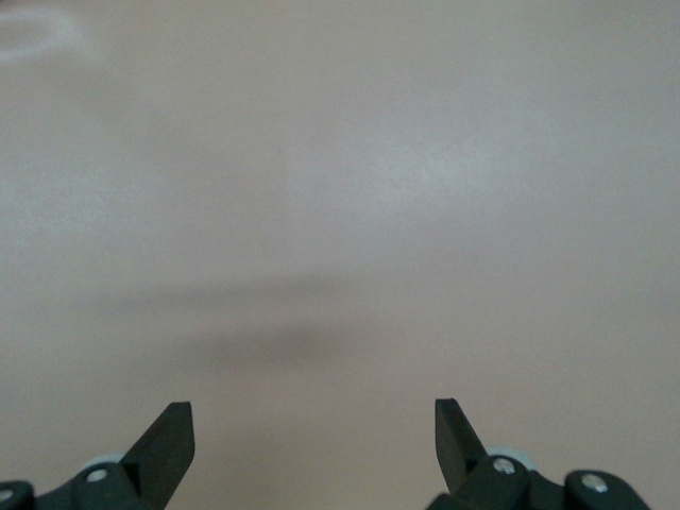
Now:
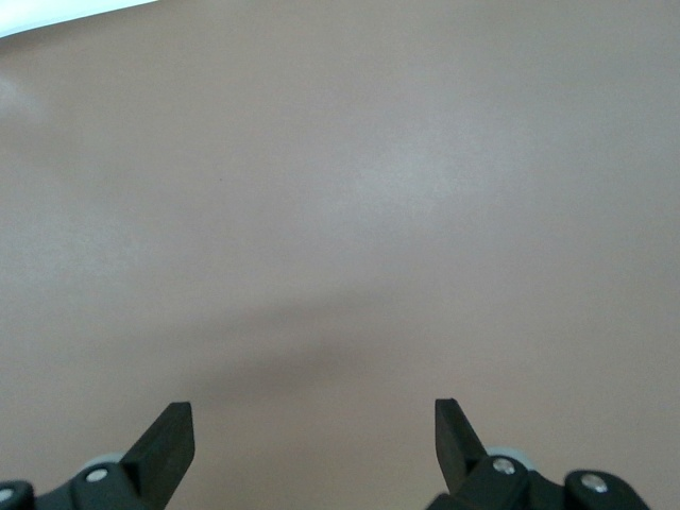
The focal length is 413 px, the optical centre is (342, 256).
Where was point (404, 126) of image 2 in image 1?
[481, 119]
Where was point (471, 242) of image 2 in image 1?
[534, 250]
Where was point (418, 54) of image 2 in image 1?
[507, 43]
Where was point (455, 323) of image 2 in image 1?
[505, 332]
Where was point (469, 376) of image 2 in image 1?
[511, 388]
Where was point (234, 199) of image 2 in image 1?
[291, 172]
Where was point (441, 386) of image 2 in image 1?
[481, 394]
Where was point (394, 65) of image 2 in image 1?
[481, 51]
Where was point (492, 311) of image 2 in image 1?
[545, 325]
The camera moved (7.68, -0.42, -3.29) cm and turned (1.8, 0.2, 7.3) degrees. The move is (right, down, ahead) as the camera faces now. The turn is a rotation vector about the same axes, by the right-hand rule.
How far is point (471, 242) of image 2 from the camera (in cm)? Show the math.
Match in image 1: (534, 250)
Lens distortion: small
With the camera's turn undone = (534, 250) rotated by (-1.8, -0.2, -7.3) degrees = (531, 239)
Parallax in x = 531 - 471 = 60 px
Pixels from centre = 531 - 342 = 189 px
Depth = (focal length * move right - pixels from centre * move ahead) / parallax = (413 * 7.68 - 189 * (-3.29)) / 60 = (3171.84 - (-621.81)) / 60 = 3793.65 / 60 = 63.2 cm
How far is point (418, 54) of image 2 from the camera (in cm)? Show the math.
Match in image 1: (507, 43)
Lens distortion: small
With the camera's turn undone = (507, 43) rotated by (-1.8, -0.2, -7.3) degrees = (476, 41)
Parallax in x = 476 - 418 = 58 px
Pixels from centre = 476 - 342 = 134 px
Depth = (focal length * move right - pixels from centre * move ahead) / parallax = (413 * 7.68 - 134 * (-3.29)) / 58 = (3171.84 - (-440.86)) / 58 = 3612.7 / 58 = 62.3 cm
